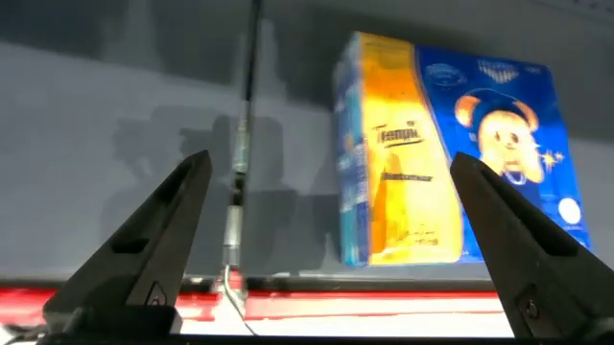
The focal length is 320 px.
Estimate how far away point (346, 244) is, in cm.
20.0
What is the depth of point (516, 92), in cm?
22.2
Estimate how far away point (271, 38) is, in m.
0.241
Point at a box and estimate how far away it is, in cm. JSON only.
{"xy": [451, 144], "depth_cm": 19.4}
